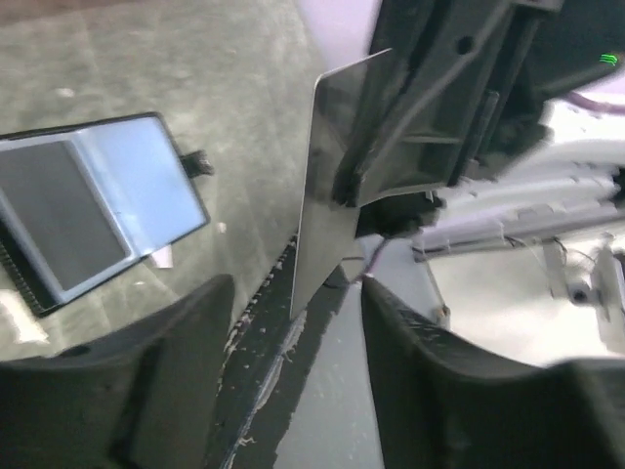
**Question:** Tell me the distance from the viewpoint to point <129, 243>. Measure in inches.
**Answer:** Point <129, 243> has a depth from the camera of 10.6 inches.

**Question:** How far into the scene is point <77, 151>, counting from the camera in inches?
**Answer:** From the lens, point <77, 151> is about 10.1 inches away.

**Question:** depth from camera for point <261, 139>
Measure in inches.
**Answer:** Point <261, 139> is at a depth of 17.6 inches.

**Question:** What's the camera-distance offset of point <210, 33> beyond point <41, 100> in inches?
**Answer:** The difference in camera distance, point <210, 33> minus point <41, 100>, is 6.4 inches.

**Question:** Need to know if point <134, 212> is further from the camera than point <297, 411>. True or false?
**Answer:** false

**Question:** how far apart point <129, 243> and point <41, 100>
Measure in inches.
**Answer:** Point <129, 243> and point <41, 100> are 4.2 inches apart.

